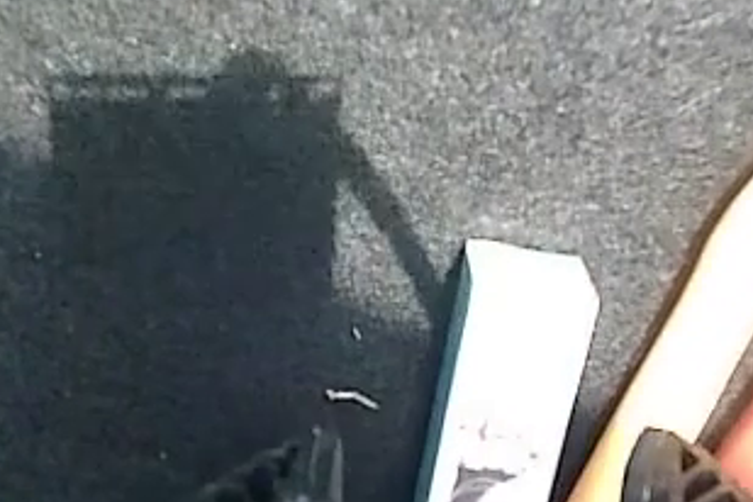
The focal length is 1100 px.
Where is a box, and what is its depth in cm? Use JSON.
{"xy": [527, 305], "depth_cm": 14.8}
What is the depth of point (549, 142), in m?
0.152
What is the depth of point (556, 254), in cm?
15.7
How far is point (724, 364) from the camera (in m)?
0.157
